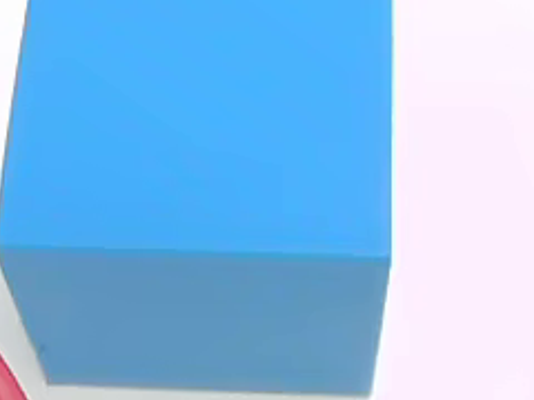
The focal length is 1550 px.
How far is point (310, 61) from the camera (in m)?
0.214
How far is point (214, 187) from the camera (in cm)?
20.4
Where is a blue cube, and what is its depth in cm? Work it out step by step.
Pixel: (196, 150)
Edge pixels: (5, 156), (390, 167)
Apparent size = sqrt((390 - 5)^2 + (167 - 156)^2) = 385 px
Physical size ≈ 5.3 cm
Distance from the camera = focal length * physical size / apparent size = 1550 * 5.3 / 385 = 21.3 cm
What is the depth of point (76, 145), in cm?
20.5
